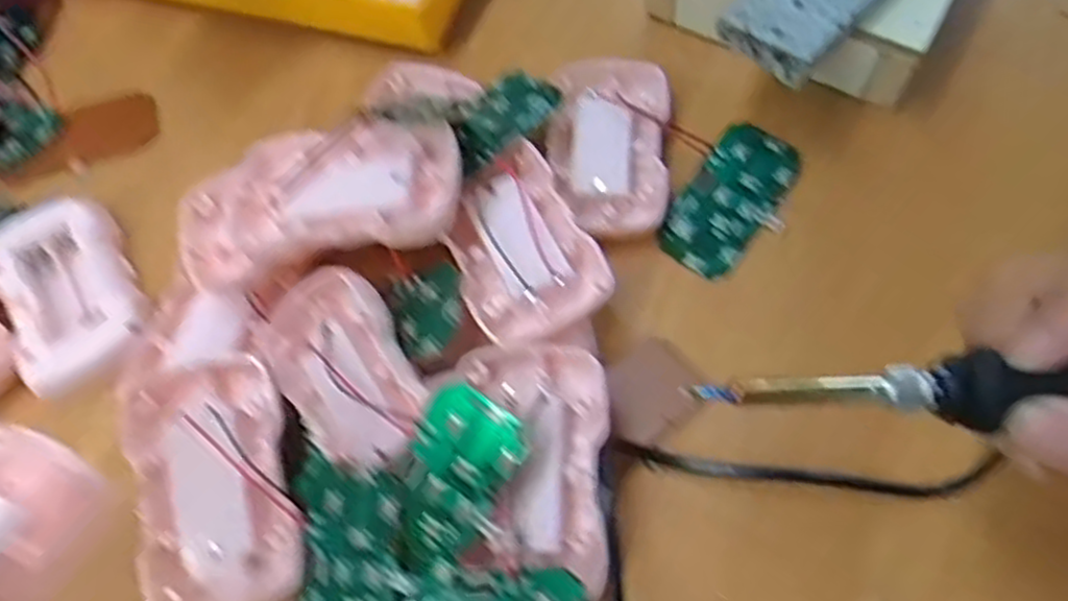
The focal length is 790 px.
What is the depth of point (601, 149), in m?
0.353
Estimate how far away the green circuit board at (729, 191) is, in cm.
35.1
